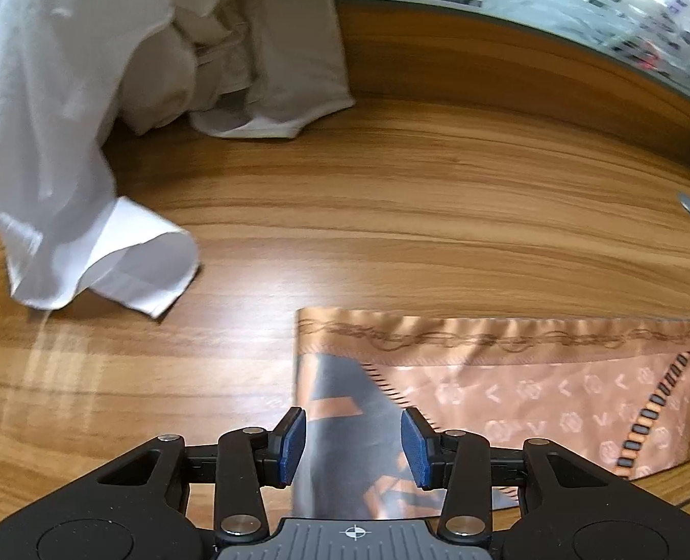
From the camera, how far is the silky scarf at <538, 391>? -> ~214 mm
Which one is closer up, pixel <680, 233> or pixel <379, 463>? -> Pixel <379, 463>
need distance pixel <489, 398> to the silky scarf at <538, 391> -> ~37 mm
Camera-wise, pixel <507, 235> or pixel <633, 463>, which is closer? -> Pixel <633, 463>
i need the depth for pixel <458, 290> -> ~264 mm
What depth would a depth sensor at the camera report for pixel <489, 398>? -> ~211 mm
